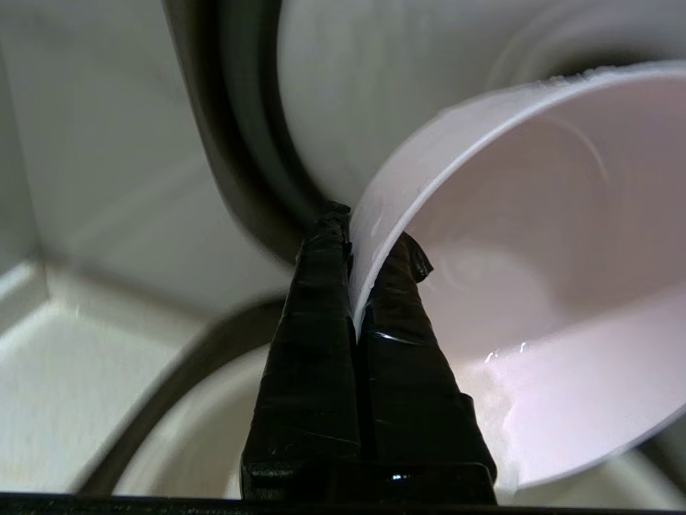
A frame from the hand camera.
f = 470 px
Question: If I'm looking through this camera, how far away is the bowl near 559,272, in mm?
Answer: 177 millimetres

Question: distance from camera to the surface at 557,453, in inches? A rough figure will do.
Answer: 6 inches

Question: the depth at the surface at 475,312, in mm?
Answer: 179 millimetres

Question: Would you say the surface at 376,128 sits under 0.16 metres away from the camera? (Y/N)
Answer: N

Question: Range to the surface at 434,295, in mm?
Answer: 176 millimetres

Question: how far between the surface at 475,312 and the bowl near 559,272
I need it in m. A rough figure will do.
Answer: 0.03 metres

